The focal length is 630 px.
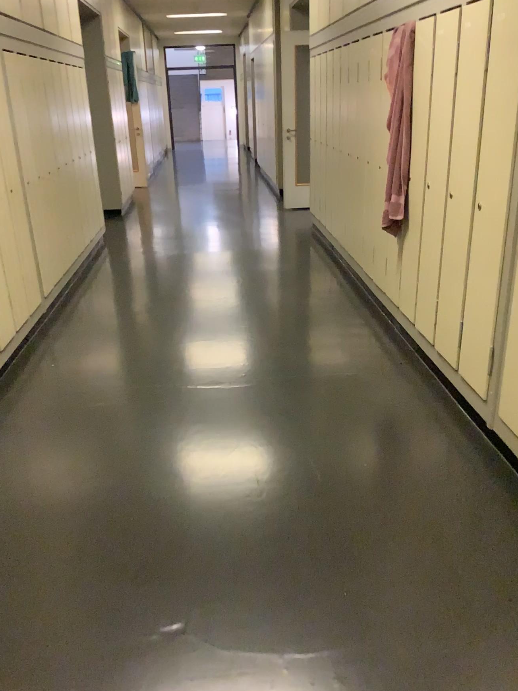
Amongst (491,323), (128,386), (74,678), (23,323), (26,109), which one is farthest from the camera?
(26,109)

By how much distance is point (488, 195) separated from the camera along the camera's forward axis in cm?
252

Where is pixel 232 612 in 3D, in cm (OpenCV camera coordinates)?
(-8, 80, 189)

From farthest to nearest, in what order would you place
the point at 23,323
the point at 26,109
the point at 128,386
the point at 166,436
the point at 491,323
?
the point at 26,109 > the point at 23,323 > the point at 128,386 > the point at 166,436 > the point at 491,323

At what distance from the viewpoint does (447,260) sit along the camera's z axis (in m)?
3.02

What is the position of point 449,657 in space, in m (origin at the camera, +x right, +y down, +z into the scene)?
(0.52, 0.85, 1.73)

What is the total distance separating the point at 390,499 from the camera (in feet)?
7.88

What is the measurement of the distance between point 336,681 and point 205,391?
1.86 metres

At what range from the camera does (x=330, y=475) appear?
257 cm

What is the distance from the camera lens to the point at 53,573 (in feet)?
6.84

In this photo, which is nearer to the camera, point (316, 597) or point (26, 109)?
point (316, 597)

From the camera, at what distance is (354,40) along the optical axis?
4.59 meters

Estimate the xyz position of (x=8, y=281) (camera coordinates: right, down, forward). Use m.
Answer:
(-1.44, -0.36, 3.63)

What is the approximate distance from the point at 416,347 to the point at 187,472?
1688mm

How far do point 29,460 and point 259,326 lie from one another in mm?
1921

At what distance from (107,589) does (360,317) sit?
2.79 metres

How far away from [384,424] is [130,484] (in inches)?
46.4

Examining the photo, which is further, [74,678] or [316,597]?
[316,597]

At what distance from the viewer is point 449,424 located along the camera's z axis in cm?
290

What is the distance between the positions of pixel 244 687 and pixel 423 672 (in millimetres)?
477

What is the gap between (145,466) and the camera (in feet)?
8.79

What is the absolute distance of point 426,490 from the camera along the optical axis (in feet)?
8.01

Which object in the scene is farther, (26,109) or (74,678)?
(26,109)
